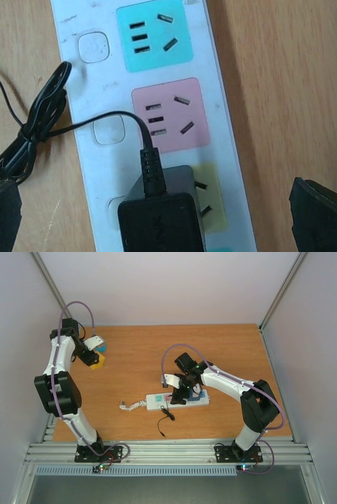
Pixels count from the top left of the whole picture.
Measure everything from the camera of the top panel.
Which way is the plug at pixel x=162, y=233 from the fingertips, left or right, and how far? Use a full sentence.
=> The left/right displacement of the plug at pixel x=162, y=233 relative to the tool tip is 0.003 m right.
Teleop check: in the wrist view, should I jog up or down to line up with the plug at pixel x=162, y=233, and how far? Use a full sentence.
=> Viewed through the wrist-mounted camera, the plug at pixel x=162, y=233 is displaced vertically from the gripper's boresight by 0.011 m down.
